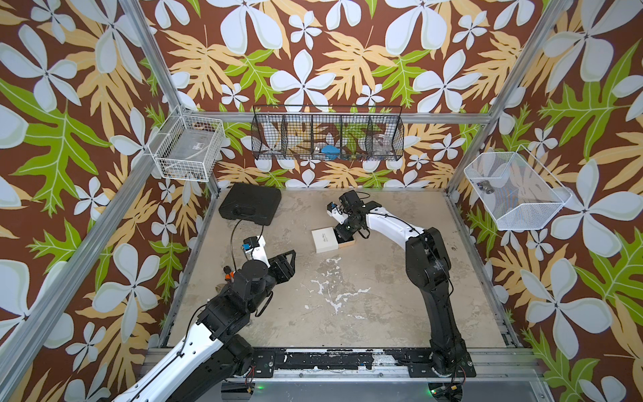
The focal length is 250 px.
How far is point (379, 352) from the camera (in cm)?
78.6
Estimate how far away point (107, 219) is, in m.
0.59
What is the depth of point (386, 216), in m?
0.69
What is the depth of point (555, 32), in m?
0.72
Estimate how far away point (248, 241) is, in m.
0.63
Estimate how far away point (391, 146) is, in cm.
100.8
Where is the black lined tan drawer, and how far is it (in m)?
(350, 241), 1.008 m
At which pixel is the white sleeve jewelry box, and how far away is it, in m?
(325, 239), 1.007 m
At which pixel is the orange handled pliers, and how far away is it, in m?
(228, 274), 0.933 m
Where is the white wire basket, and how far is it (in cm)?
(187, 146), 86.8 cm
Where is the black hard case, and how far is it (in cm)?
(250, 202), 112.5 cm
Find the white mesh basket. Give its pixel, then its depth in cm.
(517, 192), 83.4 cm
